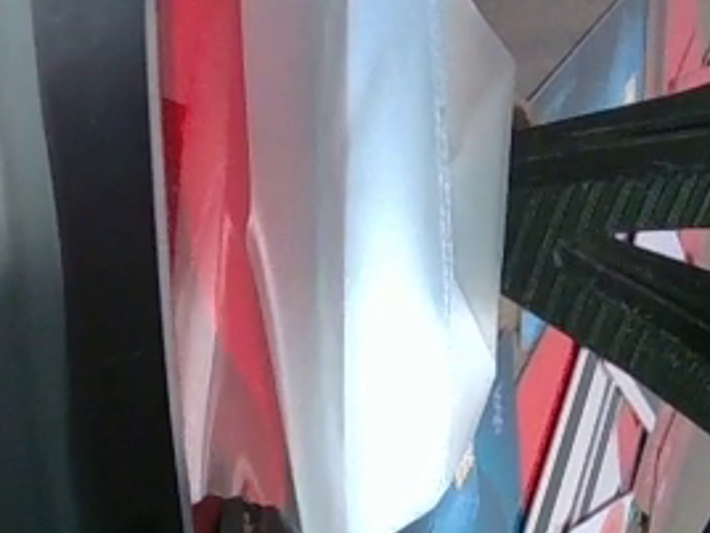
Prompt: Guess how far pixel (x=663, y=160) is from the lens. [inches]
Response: 5.5in

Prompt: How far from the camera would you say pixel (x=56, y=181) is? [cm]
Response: 8.2cm

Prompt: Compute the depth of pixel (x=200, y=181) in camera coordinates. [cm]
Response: 9.4cm

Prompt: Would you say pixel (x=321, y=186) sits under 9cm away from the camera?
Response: no

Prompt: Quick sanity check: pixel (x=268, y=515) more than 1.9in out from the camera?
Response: yes

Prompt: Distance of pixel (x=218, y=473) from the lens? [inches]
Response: 4.1in

